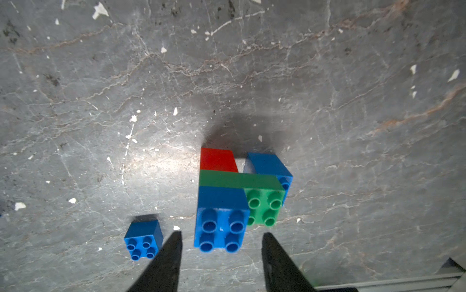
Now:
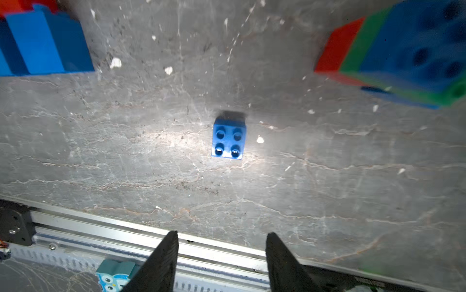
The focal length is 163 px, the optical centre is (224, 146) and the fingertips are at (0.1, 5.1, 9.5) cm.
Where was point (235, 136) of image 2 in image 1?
[144, 245]
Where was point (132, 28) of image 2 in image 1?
[23, 179]
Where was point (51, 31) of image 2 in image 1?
out of view
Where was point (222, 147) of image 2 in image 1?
[138, 253]
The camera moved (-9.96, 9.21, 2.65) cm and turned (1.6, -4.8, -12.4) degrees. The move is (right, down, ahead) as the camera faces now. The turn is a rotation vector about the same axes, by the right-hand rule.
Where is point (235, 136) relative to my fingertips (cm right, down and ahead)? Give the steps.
Match in image 1: (144, 245)
Lens distortion: small
Without the rotation = (144, 245) rotated by (-1.6, 4.8, 12.4) degrees = (140, 229)
Disparity in x = 140 - 235 = -95 px
Pixels from centre = 140 - 224 = -84 px
Depth = (focal length * move right - pixels from centre * move ahead) / disparity = (163 * (-9.96) - (-84) * 2.65) / (-95) = (-1623.48 - (-222.6)) / (-95) = -1400.88 / (-95) = 14.7 cm
Right of the camera = (x - centre x) * depth / focal length = (235 - 224) * 14.7 / 163 = 1.0 cm
Down from the camera = (y - centre y) * depth / focal length = (136 - 146) * 14.7 / 163 = -0.9 cm
From the fingertips = (right, down, depth) - fingertips = (1.0, -0.9, 14.7) - (0.1, 5.1, 9.5) = (0.9, -6.0, 5.2) cm
Would closing now pinch that exact spot? no
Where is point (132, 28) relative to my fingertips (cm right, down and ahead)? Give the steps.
Match in image 1: (23, 179)
Lens distortion: small, but non-square pixels can throw off triangulation
Estimated depth ~ 14.7 cm
Right of the camera ~ -8.3 cm
Down from the camera ~ -9.9 cm
From the fingertips = (right, down, depth) - fingertips = (-8.3, -9.9, 14.7) - (0.1, 5.1, 9.5) = (-8.4, -15.0, 5.2) cm
Would closing now pinch that exact spot? no
